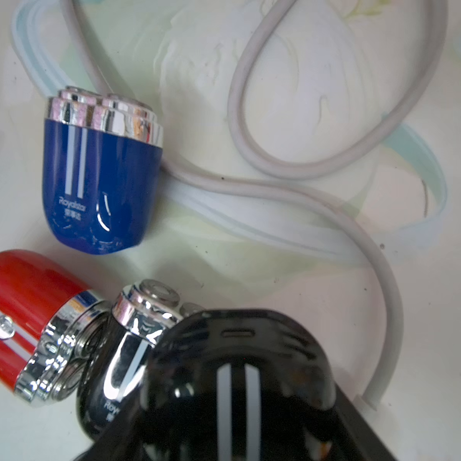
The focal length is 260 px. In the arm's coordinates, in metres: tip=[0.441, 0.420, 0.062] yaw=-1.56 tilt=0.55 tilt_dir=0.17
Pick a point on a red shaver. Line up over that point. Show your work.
Red shaver: pixel (14, 307)
Spot straight below the gripper: (247, 346)
Offset right in the picture ≈ -0.107 m
Offset up in the picture ≈ 0.023 m
Picture right, in the arm's axes = (cos(yaw), sin(yaw)) = (cos(-1.56), sin(-1.56)) = (0.011, -1.000)
Picture up, in the arm's axes = (-sin(yaw), cos(yaw)) = (1.000, 0.011)
Move = offset right · picture right + offset up · picture up = -0.107 · (0.011, -1.000) + 0.023 · (1.000, 0.011) = (0.022, 0.107) m
Target = tip + move = (0.441, 0.420) + (0.022, 0.107) = (0.463, 0.527) m
Length of the move = √(0.022² + 0.107²) = 0.109 m
Lined up already (within 0.02 m)? 0.109 ≥ 0.02, so no
